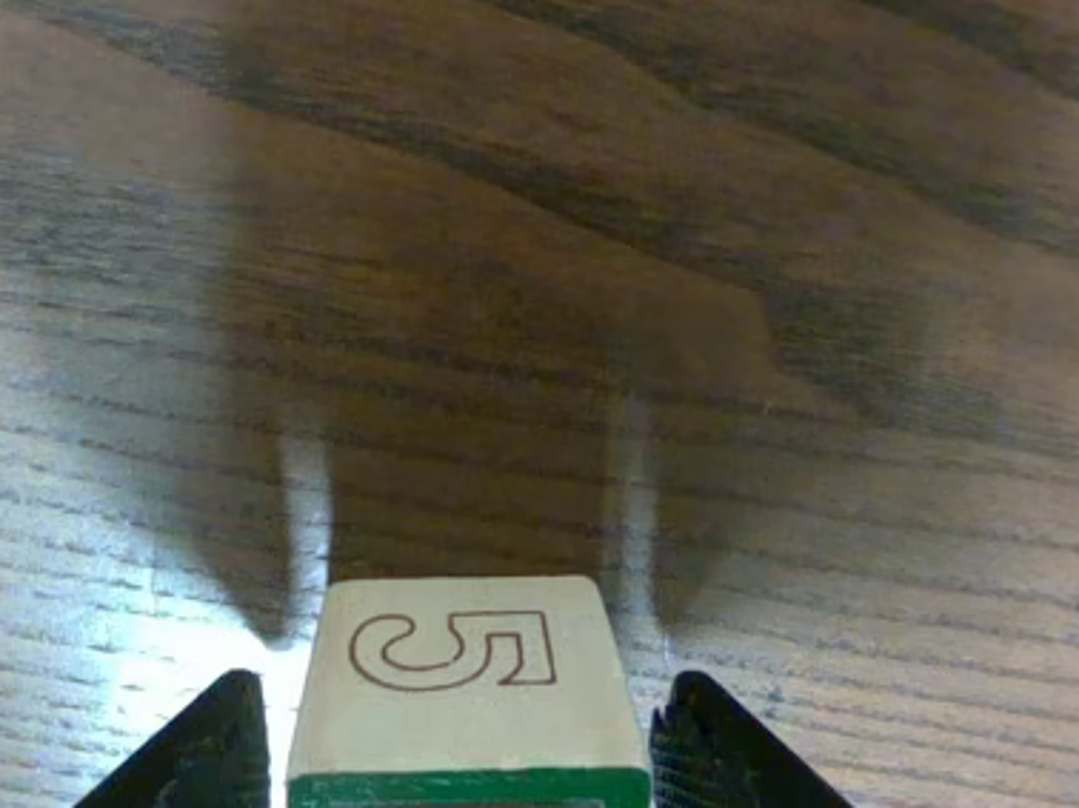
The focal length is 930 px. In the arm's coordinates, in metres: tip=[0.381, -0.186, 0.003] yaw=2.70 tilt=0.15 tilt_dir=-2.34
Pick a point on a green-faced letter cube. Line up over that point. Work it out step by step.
Green-faced letter cube: pixel (455, 715)
Going straight down, the gripper lands at: (445, 726)
Gap right in the picture ≈ 0.000 m
Gap up in the picture ≈ 0.010 m
Picture right, in the arm's axes = (cos(yaw), sin(yaw)) = (cos(2.70), sin(2.70)) = (-0.904, 0.427)
Picture up, in the arm's axes = (-sin(yaw), cos(yaw)) = (-0.427, -0.904)
Move = gap right × picture right + gap up × picture up = 0.000 × (-0.904, 0.427) + 0.010 × (-0.427, -0.904) = (-0.004, -0.009) m
Target = tip + move = (0.381, -0.186) + (-0.004, -0.009) = (0.377, -0.195) m
Distance to move = √((-0.004)² + (-0.009)²) = 0.010 m
Lined up to begin with (within 0.02 m)? 0.010 < 0.02, so yes
